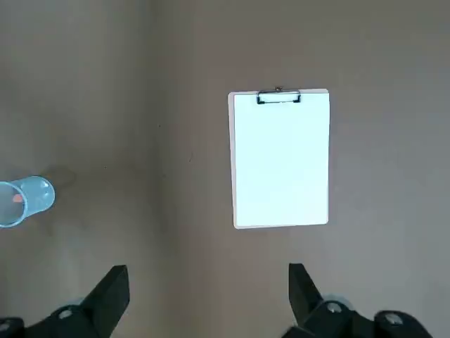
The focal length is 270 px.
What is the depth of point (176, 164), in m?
0.61
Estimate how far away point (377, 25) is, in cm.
58.5
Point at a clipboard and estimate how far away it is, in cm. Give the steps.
Pixel: (280, 158)
Opposite edges: (278, 90), (283, 226)
Size in the image = √((283 − 278)² + (226 − 90)²) = 136 px
Physical size ≈ 30.8 cm
Depth = focal length × physical size ÷ size in the image = 270 × 30.8 ÷ 136 = 61.1 cm
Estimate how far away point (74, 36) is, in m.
0.57
